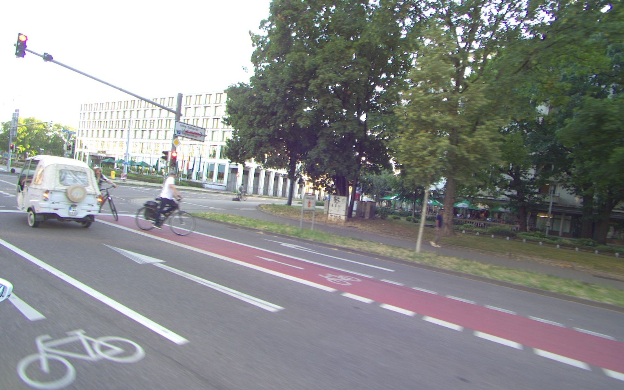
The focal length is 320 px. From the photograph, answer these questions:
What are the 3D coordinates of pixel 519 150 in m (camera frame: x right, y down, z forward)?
(12.56, -3.10, 19.55)

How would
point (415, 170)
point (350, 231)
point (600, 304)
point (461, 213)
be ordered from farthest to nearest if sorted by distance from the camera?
point (461, 213)
point (350, 231)
point (415, 170)
point (600, 304)

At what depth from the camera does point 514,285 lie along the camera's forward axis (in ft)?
28.2

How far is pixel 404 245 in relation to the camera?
14171 mm

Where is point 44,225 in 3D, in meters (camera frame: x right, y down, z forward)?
(-7.15, 0.54, 8.51)

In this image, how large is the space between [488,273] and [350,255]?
419 centimetres

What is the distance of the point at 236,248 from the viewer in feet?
28.9

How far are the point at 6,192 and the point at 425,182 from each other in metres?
19.2

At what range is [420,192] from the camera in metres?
37.1

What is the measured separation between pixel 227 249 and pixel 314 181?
663 inches

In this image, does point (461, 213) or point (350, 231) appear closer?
point (350, 231)

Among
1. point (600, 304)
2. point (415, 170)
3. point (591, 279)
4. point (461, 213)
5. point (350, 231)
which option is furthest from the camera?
point (461, 213)

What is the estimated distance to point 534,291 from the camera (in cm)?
835

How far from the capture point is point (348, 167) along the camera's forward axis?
16571mm

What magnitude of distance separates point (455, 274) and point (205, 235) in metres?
7.91

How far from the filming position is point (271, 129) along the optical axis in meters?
17.3

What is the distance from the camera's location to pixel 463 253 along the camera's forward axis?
44.9 ft

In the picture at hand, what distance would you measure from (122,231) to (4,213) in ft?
12.3

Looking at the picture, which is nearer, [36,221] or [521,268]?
[36,221]

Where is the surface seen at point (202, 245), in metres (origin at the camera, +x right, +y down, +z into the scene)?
(-2.98, 1.08, 8.60)

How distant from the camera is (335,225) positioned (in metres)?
18.1

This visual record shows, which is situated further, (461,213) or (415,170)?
(461,213)

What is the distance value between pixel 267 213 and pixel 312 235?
9505mm
